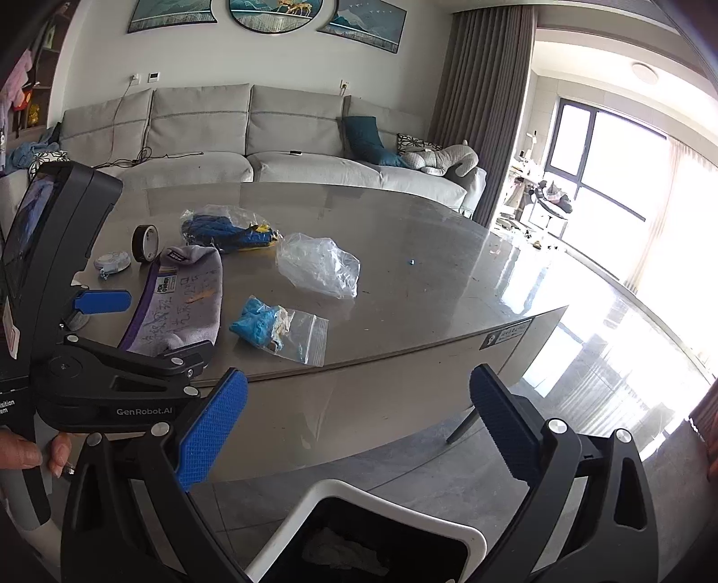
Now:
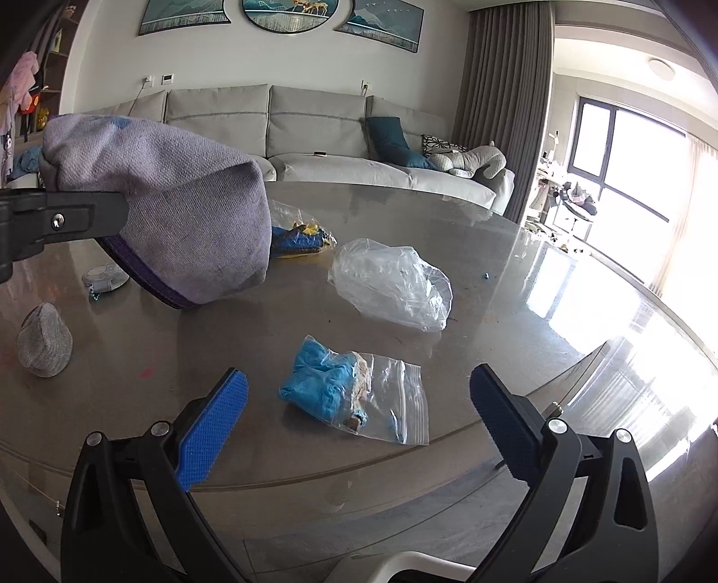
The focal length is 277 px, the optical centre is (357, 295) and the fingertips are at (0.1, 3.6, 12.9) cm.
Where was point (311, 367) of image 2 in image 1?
[251, 313]
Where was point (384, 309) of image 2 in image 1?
[307, 282]
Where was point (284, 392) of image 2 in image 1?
[232, 325]
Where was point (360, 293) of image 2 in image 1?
[293, 272]
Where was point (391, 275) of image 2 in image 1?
[311, 257]
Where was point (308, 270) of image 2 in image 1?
[262, 259]
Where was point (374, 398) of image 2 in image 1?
[290, 335]
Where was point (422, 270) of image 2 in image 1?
[336, 254]
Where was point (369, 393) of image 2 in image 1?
[286, 332]
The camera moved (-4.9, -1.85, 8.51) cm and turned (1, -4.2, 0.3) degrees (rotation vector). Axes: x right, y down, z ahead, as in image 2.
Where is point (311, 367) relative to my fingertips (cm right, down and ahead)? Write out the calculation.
Match in image 1: (251, 313)
Lens distortion: small
Without the rotation = (251, 313) rotated by (-1, 4.2, -0.3) degrees = (274, 318)
Shift in y = 318 - 367 = -49 px
Pixels from centre = 318 - 295 = 23 px
Depth = (focal length * move down - pixels from centre * move ahead) / shift = (277 * (-1.85) - 23 * 8.51) / (-49) = (-512.45 - 195.73) / (-49) = -708.18 / (-49) = 14.5 cm
Right of the camera: about -2.5 cm
Down from the camera: about 3.9 cm
From the fingertips = (right, down, depth) - fingertips = (-2.5, 3.9, 14.5) - (0.1, 3.6, 12.9) = (-2.6, 0.3, 1.6) cm
Between the fingers? maybe
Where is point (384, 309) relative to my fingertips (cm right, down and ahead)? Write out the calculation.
Match in image 1: (307, 282)
Lens distortion: small
Without the rotation = (307, 282) rotated by (-1, 4.2, -0.3) degrees = (328, 287)
Shift in x = 328 - 384 = -56 px
Pixels from centre = 328 - 357 = -29 px
Depth = (focal length * move right - pixels from centre * move ahead) / shift = (277 * (-4.9) - (-29) * 8.51) / (-56) = (-1357.3 - (-246.79)) / (-56) = -1110.51 / (-56) = 19.8 cm
Right of the camera = (x - centre x) * depth / focal length = (384 - 357) * 19.8 / 277 = 1.9 cm
Down from the camera = (y - centre y) * depth / focal length = (309 - 295) * 19.8 / 277 = 1.0 cm
From the fingertips = (right, down, depth) - fingertips = (1.9, 1.0, 19.8) - (0.1, 3.6, 12.9) = (1.8, -2.6, 6.9) cm
Between the fingers? no
